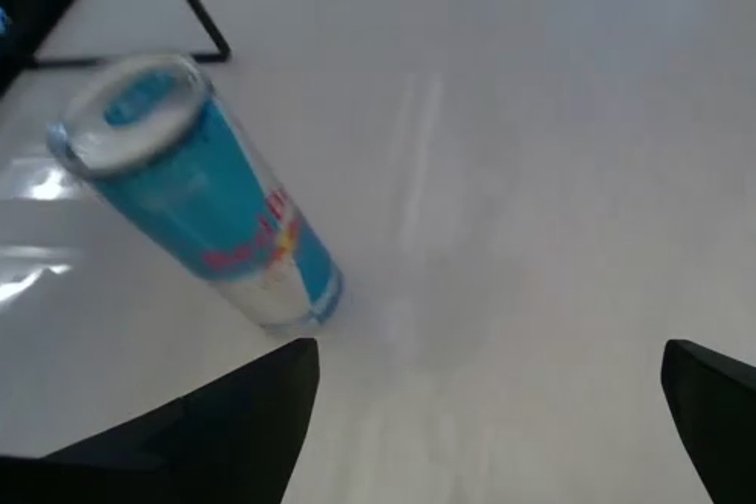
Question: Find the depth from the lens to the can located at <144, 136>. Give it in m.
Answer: Estimated at 0.147m.

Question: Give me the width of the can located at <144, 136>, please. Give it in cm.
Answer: Around 4.9cm across.

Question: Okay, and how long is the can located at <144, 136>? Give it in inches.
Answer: Best guess, 5.4in.

